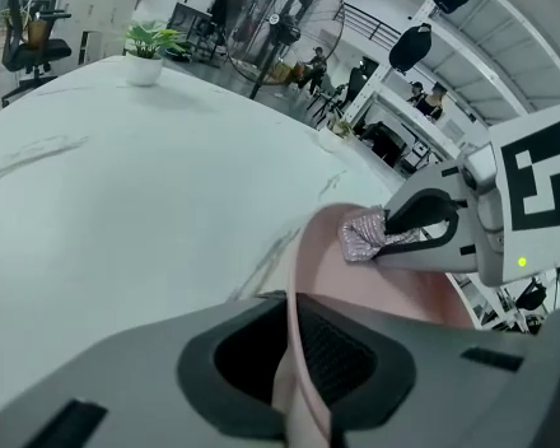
[INFO] the spot at pixel x=393, y=56 observed depth: 22.9 in
[INFO] the spot at pixel x=303, y=96 camera depth: 120.6 in
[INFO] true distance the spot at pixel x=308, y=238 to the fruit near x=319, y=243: no fruit in view
[INFO] scrubber (x, y): x=363, y=238
